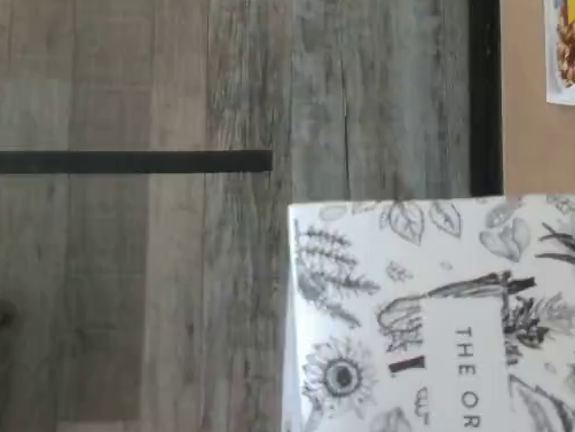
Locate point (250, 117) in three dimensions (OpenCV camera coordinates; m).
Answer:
(-0.032, -0.083, 0.584)

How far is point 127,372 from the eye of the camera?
1.788 ft

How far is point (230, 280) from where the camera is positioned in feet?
1.844

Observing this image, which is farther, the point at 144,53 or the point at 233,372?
the point at 144,53

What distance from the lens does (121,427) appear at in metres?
0.538

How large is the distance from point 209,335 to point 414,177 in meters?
0.216

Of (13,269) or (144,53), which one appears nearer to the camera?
(13,269)

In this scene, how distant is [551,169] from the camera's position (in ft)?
1.705

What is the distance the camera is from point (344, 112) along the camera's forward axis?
0.591m

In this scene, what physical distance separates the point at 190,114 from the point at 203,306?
0.162 metres

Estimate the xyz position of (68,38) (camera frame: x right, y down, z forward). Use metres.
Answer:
(-0.186, -0.150, 0.584)

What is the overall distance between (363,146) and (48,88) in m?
0.269

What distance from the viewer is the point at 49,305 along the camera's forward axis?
549 millimetres

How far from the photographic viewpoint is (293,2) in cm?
60.2

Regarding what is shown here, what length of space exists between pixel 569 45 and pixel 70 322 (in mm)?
425

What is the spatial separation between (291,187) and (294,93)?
82 mm

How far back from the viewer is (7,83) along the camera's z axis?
0.574 m

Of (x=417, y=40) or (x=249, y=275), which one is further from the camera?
(x=417, y=40)

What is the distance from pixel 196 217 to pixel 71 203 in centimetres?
10.2

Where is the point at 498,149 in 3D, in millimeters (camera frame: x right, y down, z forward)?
(161, -50, 532)

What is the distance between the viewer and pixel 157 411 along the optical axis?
54.2 cm
